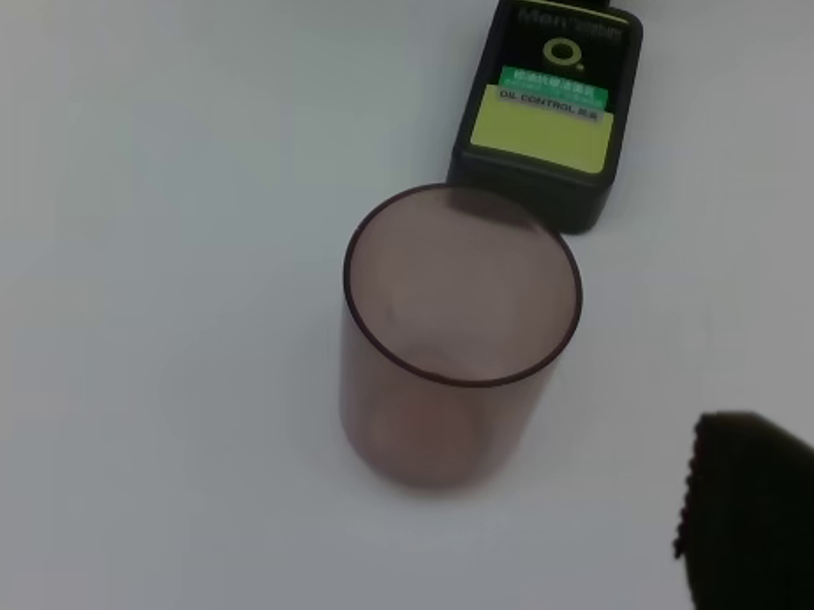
**From the wrist camera, does the cup show up left or right of the gripper?**
Right for the cup.

**How far is the cup from where the picture was taken?**
The cup sits about 363 millimeters away.

